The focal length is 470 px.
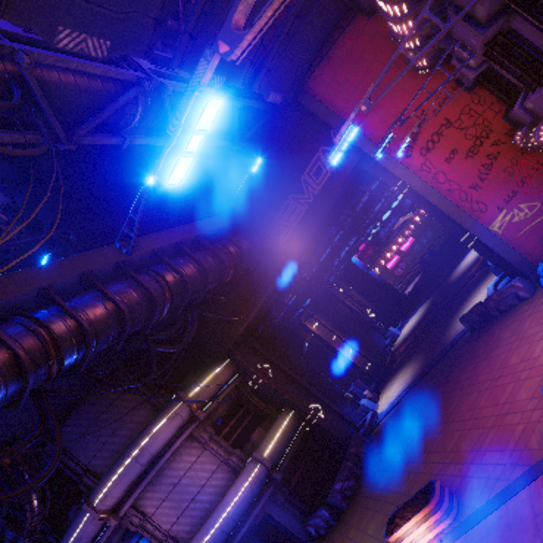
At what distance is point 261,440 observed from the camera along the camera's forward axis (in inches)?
954

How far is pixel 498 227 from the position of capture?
18321 millimetres

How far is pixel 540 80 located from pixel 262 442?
757 inches

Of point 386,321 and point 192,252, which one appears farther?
point 386,321

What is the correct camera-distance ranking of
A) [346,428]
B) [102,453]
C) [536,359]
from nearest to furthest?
[536,359] → [102,453] → [346,428]

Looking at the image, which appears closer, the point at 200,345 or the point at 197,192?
the point at 197,192

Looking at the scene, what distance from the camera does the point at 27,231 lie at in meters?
32.4

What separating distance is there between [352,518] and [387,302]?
33958 millimetres

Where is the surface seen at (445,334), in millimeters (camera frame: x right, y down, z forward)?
(10077, 3718, 26170)

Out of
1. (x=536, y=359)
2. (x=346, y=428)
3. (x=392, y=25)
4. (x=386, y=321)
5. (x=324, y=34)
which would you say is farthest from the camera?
(x=386, y=321)

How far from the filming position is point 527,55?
33.9 ft

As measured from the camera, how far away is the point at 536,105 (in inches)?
456

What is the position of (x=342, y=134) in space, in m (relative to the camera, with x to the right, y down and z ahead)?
(1.19, -2.20, 7.84)

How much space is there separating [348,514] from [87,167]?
2234cm

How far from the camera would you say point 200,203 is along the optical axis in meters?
25.5

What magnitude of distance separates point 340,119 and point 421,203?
5.32 metres

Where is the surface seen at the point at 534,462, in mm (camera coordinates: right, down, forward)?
(6259, 4552, 10316)

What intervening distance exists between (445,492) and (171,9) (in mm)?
13327

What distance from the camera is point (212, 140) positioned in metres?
19.9

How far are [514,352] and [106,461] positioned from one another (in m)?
17.8

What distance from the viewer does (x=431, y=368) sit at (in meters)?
23.6

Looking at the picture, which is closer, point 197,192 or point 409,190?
point 409,190

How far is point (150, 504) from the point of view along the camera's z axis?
20793 millimetres
